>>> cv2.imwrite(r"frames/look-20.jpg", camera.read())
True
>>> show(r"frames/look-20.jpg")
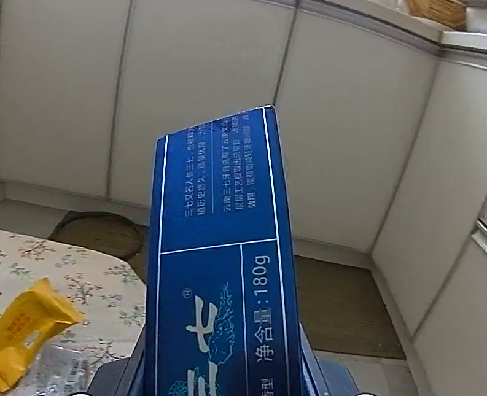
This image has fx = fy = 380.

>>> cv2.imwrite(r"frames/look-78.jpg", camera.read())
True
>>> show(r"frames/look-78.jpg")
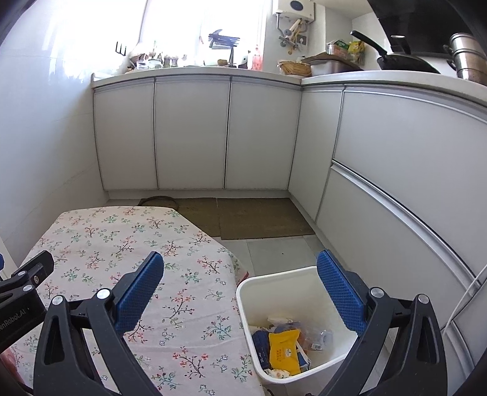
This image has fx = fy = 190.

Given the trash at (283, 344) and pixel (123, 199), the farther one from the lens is pixel (123, 199).
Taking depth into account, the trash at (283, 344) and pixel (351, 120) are 74 cm apart.
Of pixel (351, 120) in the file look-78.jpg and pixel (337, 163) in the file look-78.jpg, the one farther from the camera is pixel (337, 163) in the file look-78.jpg.
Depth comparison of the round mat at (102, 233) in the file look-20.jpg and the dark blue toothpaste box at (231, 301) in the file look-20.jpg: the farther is the round mat.
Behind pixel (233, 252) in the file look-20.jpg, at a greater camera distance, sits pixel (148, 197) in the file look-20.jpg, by 97 cm.
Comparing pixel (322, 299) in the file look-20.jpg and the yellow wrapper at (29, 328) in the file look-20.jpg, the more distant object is pixel (322, 299) in the file look-20.jpg.
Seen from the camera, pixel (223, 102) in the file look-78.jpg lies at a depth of 91 cm.
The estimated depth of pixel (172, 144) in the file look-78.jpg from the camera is 97 cm.
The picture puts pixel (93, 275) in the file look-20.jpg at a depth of 48 cm.
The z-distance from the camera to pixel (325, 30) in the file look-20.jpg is 87 cm.
